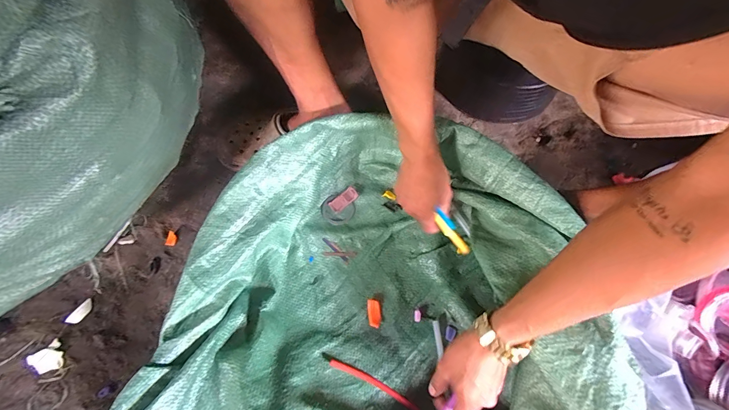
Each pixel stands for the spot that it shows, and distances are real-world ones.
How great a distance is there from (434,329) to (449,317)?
34mm

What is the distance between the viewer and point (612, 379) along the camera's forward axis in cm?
36.6

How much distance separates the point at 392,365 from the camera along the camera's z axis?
527 mm

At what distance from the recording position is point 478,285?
572 mm

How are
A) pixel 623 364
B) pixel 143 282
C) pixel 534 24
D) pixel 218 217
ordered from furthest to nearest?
pixel 143 282
pixel 218 217
pixel 534 24
pixel 623 364

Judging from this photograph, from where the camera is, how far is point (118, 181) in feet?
1.362

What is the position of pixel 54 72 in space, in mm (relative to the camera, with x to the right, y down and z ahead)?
(-275, -117, 299)

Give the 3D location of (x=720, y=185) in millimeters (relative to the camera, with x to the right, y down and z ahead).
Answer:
(261, -14, 247)

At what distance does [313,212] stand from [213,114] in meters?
0.288

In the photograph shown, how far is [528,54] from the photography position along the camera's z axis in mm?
438

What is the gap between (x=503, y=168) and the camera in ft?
1.552

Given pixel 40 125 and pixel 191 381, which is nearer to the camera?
pixel 40 125

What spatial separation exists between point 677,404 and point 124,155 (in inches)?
27.43

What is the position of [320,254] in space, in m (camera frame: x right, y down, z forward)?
(-0.077, 0.086, 0.590)

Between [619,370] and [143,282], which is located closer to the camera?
[619,370]

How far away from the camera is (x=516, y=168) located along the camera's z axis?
0.468m

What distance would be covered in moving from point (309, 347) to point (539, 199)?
395 millimetres

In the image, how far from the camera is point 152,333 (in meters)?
0.554

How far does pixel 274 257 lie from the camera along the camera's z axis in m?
0.572

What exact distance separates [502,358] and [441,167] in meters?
0.256

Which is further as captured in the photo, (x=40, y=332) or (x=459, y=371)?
(x=40, y=332)

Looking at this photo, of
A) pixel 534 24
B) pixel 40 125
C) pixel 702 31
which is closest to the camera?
pixel 702 31

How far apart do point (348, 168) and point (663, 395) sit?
52.5 centimetres
